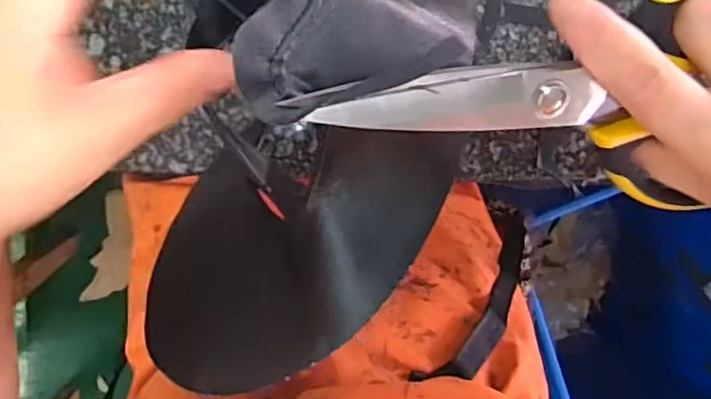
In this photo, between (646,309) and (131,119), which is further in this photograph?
(646,309)

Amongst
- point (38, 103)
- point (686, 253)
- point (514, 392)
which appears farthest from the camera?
point (686, 253)

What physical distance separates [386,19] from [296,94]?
3.8cm

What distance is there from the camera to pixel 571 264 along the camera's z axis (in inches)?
43.37

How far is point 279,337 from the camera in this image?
23.4 cm

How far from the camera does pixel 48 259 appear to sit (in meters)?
0.986

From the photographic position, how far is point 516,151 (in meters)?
0.386

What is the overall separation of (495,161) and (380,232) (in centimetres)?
18.8

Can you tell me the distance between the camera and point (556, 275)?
1.119 meters

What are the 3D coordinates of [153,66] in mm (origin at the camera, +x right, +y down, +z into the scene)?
(-65, -43, 206)

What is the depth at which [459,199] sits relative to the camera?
57.4 centimetres

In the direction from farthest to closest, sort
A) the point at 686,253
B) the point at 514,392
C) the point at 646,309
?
the point at 646,309, the point at 686,253, the point at 514,392

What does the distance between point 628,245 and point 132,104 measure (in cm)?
97.4

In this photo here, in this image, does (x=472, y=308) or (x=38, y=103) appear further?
(x=472, y=308)

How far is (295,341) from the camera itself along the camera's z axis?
232 millimetres

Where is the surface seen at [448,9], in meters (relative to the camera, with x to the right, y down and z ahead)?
(0.032, -0.065, 0.208)

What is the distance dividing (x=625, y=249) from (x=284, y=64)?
38.55 inches

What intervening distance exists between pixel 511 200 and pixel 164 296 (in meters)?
0.472

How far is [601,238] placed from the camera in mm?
1059

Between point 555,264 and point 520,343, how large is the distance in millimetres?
645

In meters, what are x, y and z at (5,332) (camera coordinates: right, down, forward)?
(-0.154, 0.058, 0.295)

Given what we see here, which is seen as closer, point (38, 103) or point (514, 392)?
point (38, 103)

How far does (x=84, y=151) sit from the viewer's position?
205mm
